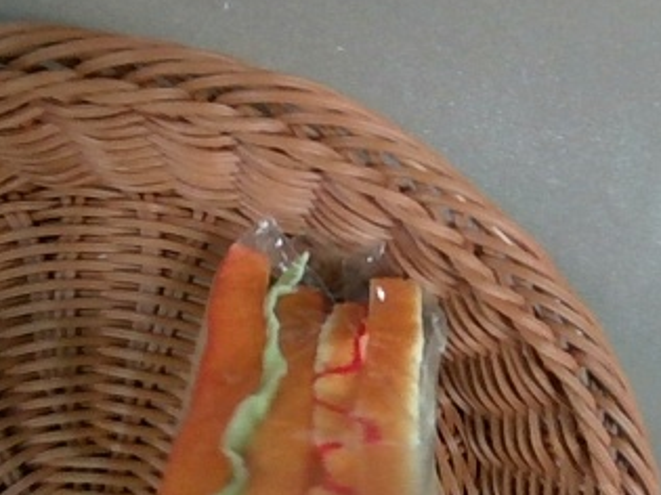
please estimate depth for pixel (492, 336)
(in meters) 0.198
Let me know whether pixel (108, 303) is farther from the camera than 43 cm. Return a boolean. false
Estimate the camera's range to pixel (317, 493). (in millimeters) 138
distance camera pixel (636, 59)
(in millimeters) 228
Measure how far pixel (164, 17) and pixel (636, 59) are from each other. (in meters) 0.133
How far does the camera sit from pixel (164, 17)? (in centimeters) 21.7
